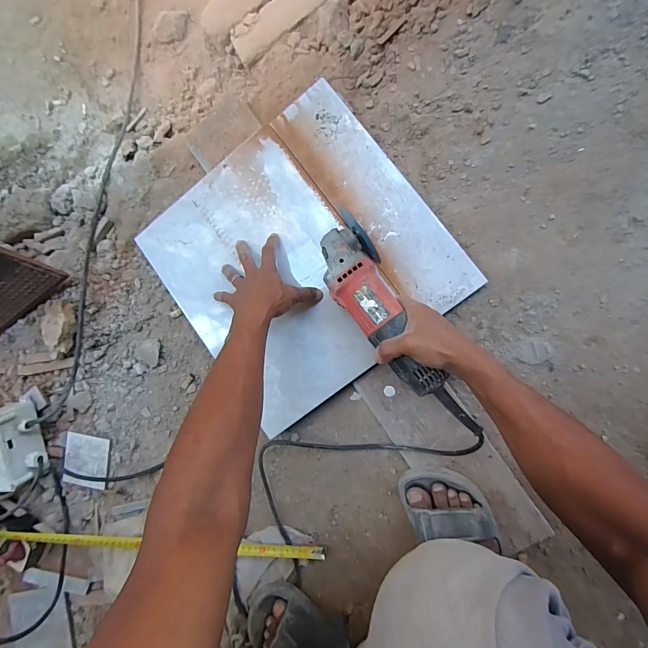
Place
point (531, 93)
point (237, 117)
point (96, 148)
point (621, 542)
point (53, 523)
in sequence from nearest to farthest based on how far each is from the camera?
point (621, 542)
point (531, 93)
point (237, 117)
point (53, 523)
point (96, 148)

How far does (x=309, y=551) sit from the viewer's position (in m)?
0.569

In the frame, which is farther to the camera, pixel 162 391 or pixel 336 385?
pixel 162 391

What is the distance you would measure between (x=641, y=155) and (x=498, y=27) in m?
0.269

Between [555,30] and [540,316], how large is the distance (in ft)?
1.300

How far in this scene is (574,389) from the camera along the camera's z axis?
49.1cm

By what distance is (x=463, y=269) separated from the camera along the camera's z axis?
19.60 inches

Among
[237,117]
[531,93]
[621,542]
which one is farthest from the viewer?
[237,117]

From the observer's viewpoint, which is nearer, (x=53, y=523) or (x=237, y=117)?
(x=237, y=117)

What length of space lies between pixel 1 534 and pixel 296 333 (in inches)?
22.63

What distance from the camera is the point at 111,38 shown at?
78.9 centimetres

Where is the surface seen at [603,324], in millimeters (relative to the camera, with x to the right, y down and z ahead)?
(388, 0, 478)

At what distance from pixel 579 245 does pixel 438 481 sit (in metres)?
0.387

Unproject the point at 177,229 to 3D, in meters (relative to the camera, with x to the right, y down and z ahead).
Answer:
(-0.238, -0.154, 0.580)

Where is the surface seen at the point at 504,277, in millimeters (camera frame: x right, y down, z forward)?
(261, -67, 502)

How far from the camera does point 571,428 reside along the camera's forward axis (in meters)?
0.328

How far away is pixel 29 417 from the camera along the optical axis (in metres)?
0.622

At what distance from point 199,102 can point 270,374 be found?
0.567 m

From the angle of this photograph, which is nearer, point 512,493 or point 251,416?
point 251,416

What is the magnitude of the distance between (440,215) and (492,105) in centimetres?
17.3

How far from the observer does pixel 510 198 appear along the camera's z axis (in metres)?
0.495

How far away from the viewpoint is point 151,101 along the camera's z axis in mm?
762

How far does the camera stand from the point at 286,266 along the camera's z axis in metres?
0.541
